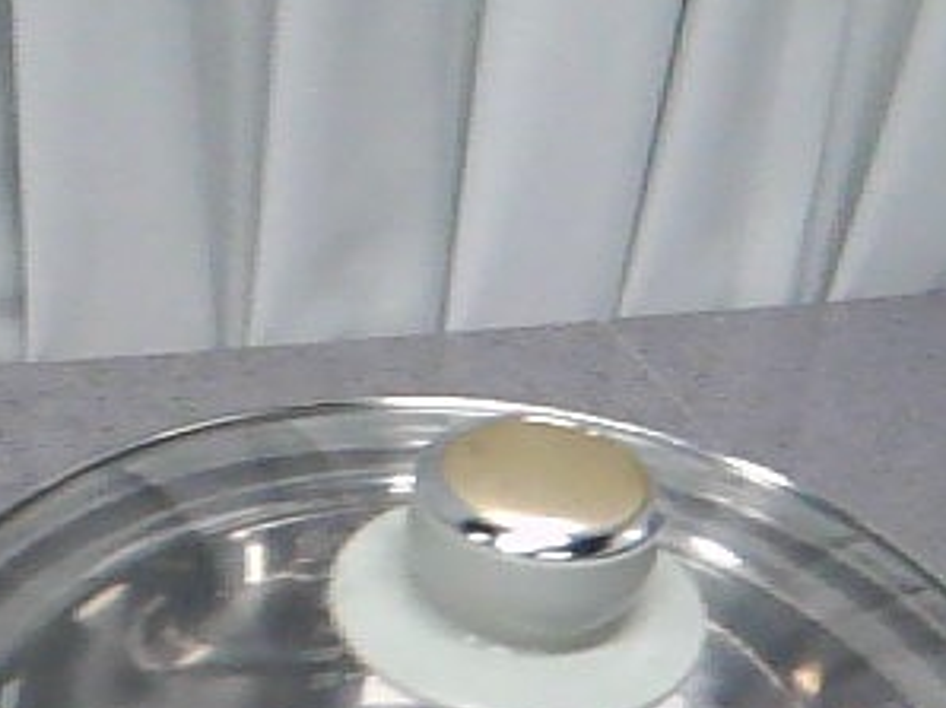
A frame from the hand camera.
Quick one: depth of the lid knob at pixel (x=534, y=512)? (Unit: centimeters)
26.3 centimeters
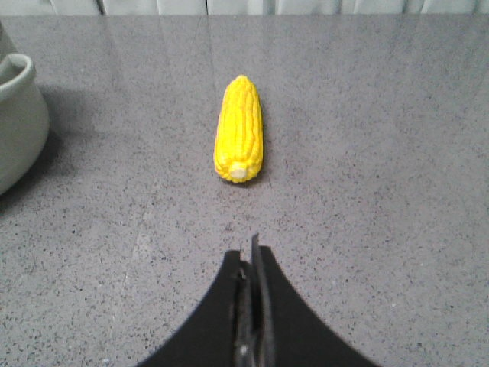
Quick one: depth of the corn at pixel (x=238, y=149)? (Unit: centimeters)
36.9 centimeters
